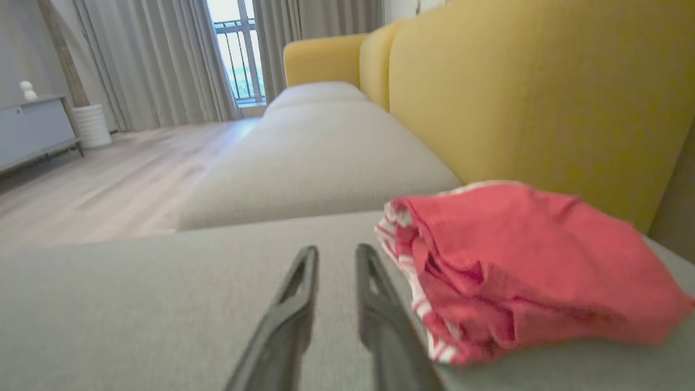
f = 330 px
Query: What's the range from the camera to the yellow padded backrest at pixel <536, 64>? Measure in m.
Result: approx. 0.49 m
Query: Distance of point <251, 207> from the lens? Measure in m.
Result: approx. 0.57 m
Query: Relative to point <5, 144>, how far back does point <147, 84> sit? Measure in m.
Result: approx. 1.53 m
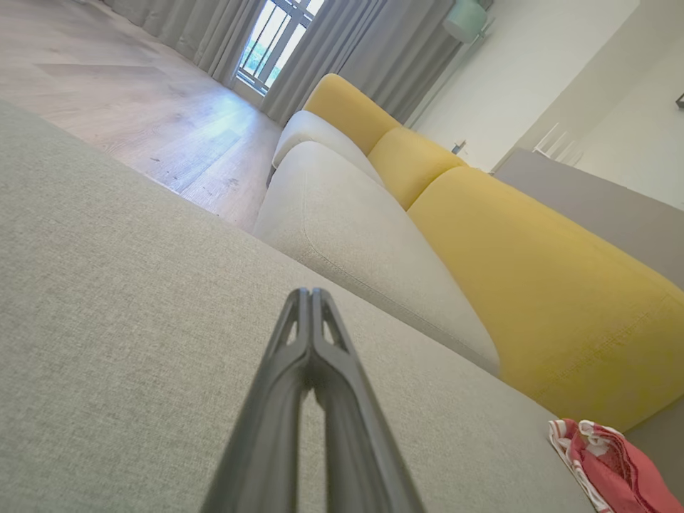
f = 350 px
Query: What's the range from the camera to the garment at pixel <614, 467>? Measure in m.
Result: approx. 0.41 m
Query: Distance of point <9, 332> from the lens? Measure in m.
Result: approx. 0.14 m
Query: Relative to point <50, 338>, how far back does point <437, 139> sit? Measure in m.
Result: approx. 2.57 m
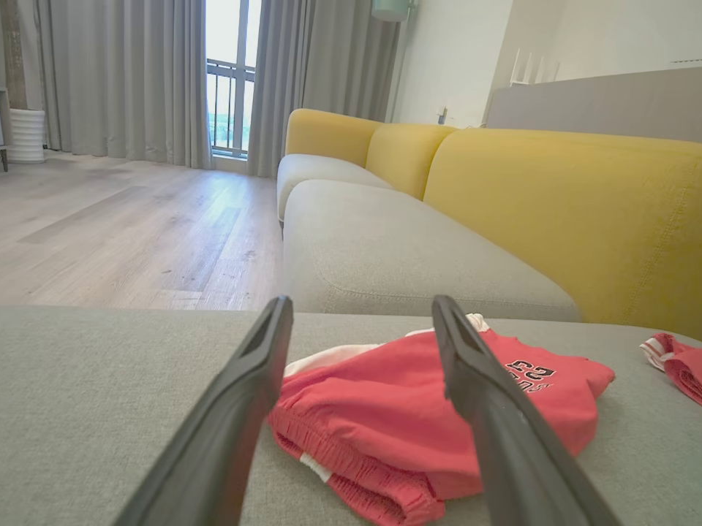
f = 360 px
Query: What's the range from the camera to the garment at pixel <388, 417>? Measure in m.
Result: approx. 0.20 m
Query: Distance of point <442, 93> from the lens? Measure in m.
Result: approx. 2.30 m
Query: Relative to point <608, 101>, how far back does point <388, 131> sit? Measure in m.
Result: approx. 1.20 m
